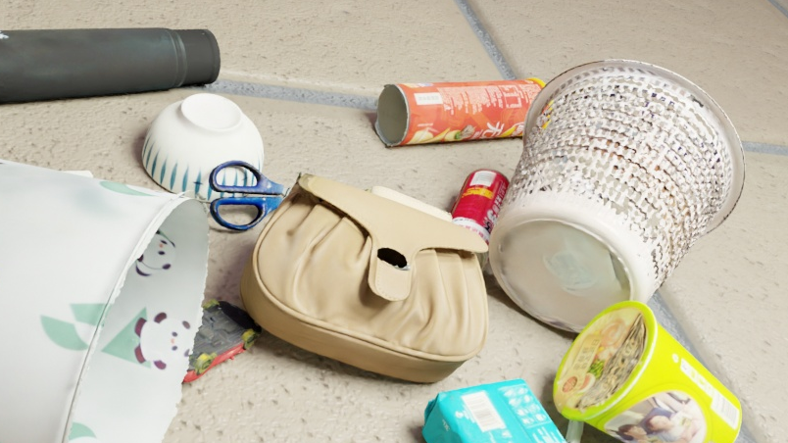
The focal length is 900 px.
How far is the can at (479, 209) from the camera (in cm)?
90.3
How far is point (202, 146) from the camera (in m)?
0.830
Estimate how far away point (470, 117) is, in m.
1.010
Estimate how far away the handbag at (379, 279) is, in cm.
73.9
